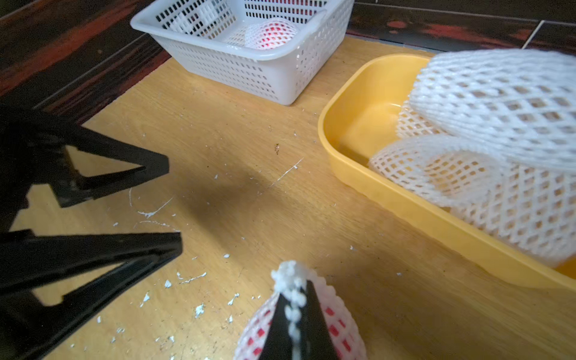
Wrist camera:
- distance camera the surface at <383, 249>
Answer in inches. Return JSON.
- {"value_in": 7.9}
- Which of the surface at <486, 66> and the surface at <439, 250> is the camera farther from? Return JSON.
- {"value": "surface at <439, 250>"}
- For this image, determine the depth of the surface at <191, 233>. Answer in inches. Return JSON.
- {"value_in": 9.8}
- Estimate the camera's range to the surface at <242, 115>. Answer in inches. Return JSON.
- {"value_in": 13.4}
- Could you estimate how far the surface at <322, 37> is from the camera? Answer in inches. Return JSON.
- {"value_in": 11.7}
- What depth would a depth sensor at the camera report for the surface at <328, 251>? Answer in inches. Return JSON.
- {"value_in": 8.3}
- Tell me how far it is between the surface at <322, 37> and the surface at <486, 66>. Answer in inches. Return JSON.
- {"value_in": 8.7}
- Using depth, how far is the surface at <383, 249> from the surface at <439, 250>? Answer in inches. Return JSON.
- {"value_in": 1.9}
